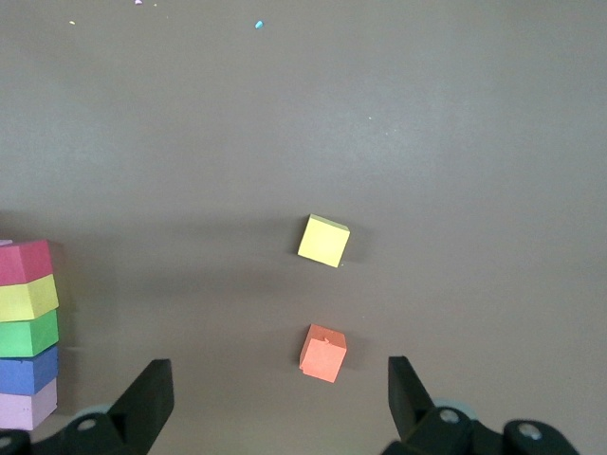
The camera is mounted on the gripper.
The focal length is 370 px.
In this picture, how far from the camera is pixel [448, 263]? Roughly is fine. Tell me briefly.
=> 60 cm from the camera.
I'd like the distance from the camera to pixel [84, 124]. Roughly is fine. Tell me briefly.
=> Approximately 58 cm.
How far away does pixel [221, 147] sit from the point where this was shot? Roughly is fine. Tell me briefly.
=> Roughly 58 cm.
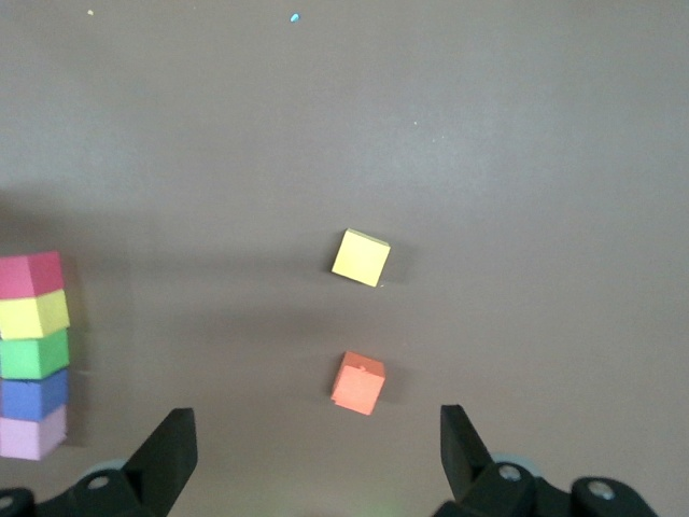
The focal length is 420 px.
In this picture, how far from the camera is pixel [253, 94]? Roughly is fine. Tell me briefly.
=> 59 cm from the camera.
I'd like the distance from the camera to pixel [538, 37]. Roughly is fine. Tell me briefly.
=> Approximately 56 cm.
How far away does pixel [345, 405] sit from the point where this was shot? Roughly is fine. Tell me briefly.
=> Roughly 59 cm.
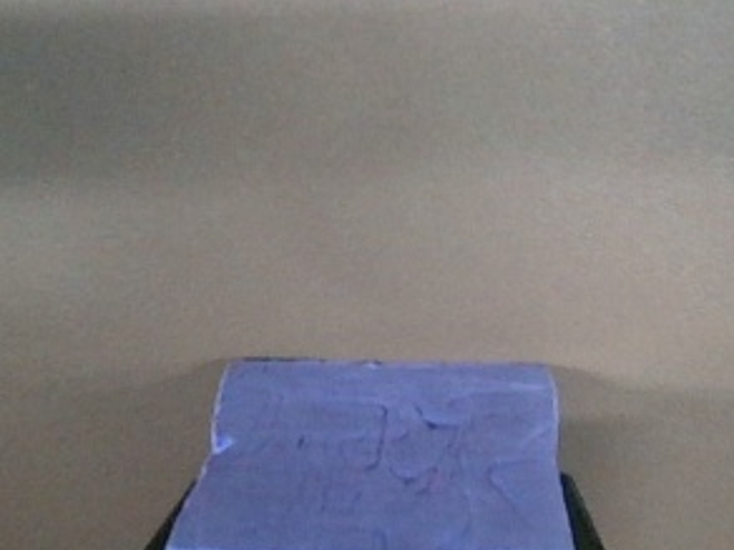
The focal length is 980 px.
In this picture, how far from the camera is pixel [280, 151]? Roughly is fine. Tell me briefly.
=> 17 cm from the camera.
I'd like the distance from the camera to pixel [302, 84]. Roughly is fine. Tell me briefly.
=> Approximately 16 cm.
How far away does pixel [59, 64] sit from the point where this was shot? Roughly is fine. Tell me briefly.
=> Roughly 16 cm.
